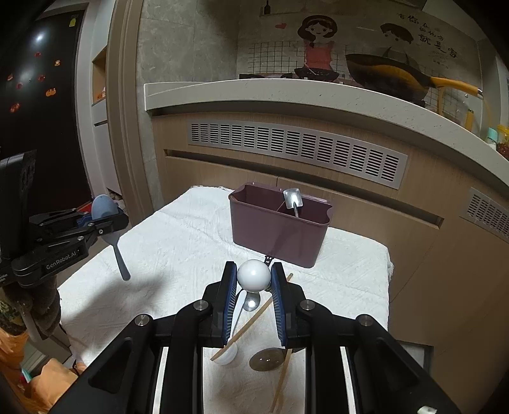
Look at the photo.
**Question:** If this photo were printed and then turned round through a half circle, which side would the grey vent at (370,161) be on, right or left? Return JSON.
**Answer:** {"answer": "left"}

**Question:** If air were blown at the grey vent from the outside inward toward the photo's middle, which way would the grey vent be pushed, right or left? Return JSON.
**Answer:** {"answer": "left"}

